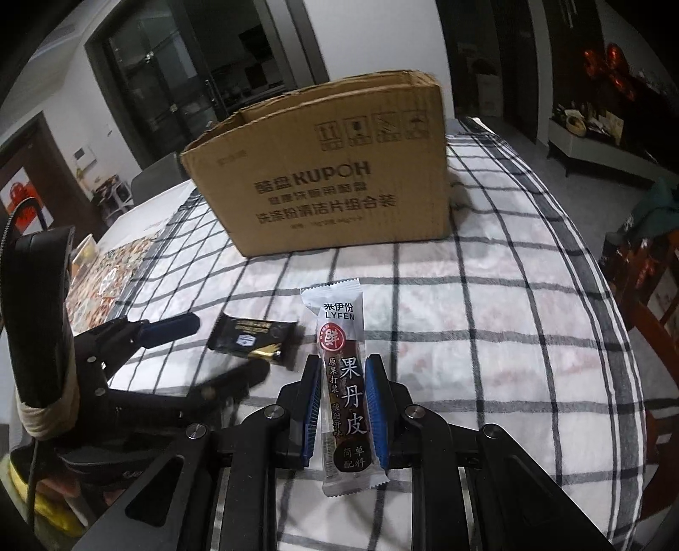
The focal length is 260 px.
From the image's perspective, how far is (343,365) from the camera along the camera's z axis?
114 millimetres

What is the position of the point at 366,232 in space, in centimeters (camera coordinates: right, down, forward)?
(2.1, -5.7, 24.4)

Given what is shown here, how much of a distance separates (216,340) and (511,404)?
0.25 meters

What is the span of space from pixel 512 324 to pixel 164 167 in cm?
104.7

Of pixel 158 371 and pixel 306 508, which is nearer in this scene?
pixel 306 508

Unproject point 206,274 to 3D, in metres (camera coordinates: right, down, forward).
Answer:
(-0.176, -0.023, 0.305)

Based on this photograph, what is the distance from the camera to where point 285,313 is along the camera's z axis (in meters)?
0.23

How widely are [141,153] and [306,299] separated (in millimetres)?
2207

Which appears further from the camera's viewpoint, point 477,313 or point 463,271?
point 463,271

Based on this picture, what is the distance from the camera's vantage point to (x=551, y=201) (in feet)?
0.77

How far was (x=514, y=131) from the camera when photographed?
1.98 meters

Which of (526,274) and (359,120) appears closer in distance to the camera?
(359,120)

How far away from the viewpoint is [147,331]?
0.478ft

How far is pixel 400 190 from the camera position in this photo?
0.655 feet

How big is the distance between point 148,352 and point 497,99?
144.18 inches

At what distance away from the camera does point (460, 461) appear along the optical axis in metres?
0.06

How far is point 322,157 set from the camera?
183 mm

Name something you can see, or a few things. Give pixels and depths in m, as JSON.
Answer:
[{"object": "fruit-leather stick", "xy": [343, 381], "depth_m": 0.111}, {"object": "checked tablecloth", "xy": [488, 322], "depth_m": 0.177}]
